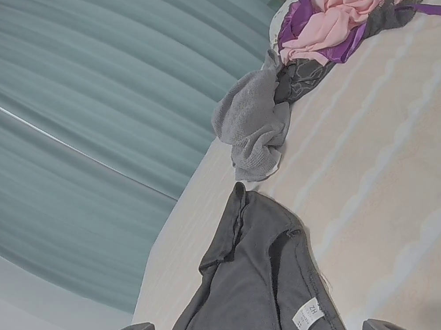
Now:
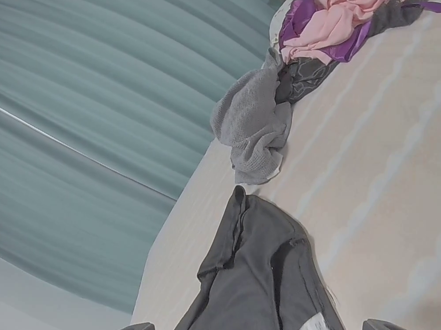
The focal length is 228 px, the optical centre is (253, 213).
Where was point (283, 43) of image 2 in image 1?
[282, 45]
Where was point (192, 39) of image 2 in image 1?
[194, 40]
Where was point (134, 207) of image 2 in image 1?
[136, 206]
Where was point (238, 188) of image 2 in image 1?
[239, 185]
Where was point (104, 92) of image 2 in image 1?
[106, 92]
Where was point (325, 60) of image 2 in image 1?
[323, 61]
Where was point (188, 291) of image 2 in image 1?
[189, 286]
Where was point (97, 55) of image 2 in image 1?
[99, 55]
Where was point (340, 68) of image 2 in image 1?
[336, 69]
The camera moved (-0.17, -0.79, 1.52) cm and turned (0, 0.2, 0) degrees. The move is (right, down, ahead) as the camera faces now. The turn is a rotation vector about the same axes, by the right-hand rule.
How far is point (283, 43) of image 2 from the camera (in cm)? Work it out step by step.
Match in image 1: (282, 45)
Lens distortion: too large to triangulate
Depth: about 40.0 cm
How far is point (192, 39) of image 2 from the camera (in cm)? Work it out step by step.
Match in image 1: (194, 40)
Lens distortion: too large to triangulate
Depth: about 119.8 cm
